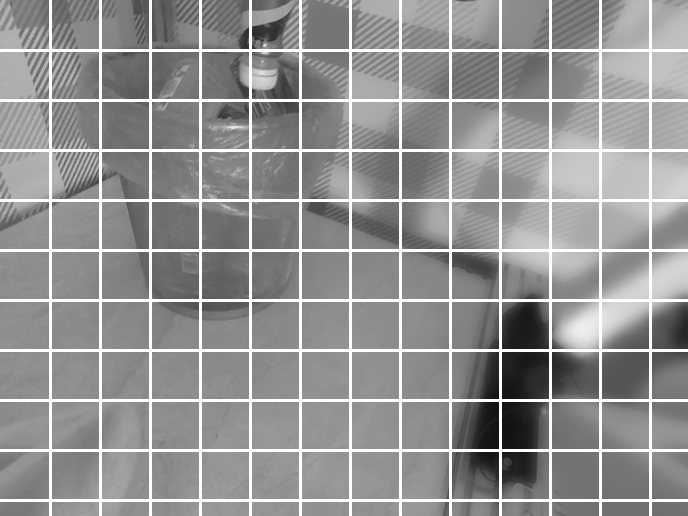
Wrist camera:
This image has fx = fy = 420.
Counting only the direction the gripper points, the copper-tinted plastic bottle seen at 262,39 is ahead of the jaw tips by 36.4 cm.
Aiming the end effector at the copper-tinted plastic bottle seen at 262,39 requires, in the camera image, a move up.
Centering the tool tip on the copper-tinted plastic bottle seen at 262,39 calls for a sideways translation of 6.8 cm left.
